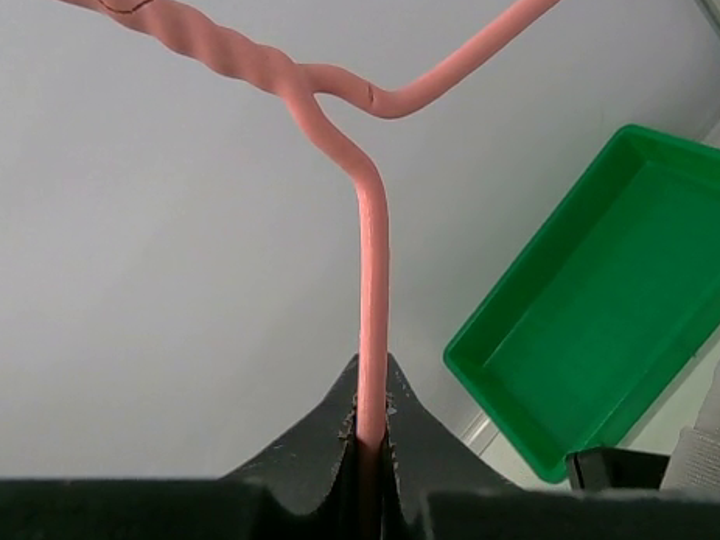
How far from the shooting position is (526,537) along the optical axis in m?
0.03

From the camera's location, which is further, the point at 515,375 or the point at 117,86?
the point at 515,375

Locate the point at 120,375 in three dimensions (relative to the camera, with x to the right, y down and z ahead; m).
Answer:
(-0.257, 0.114, 0.661)

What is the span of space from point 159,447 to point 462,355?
15.03 inches

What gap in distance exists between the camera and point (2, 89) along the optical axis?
52.2cm

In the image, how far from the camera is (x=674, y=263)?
64.9cm

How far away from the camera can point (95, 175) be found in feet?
1.87

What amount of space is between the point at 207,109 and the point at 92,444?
0.39 meters

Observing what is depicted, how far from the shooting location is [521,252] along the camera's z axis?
2.483 feet

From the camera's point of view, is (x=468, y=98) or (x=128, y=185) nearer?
(x=128, y=185)

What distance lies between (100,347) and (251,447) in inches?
8.86

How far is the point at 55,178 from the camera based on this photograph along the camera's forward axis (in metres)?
0.56

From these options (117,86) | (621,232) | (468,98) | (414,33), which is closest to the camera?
(117,86)

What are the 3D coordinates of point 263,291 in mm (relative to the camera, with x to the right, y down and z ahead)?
(-105, 24, 674)

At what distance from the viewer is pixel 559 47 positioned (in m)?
0.66

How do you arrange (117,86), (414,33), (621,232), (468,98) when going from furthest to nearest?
1. (621,232)
2. (468,98)
3. (414,33)
4. (117,86)

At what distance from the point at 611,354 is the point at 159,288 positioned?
489 millimetres

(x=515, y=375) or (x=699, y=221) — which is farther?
(x=515, y=375)

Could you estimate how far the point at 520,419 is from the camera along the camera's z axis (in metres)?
0.68

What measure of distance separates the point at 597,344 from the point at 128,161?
52.8 centimetres

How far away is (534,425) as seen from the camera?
0.68 m

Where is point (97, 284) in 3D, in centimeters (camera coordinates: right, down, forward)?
(-26.0, 1.4, 61.3)

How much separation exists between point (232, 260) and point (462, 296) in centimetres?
29.1
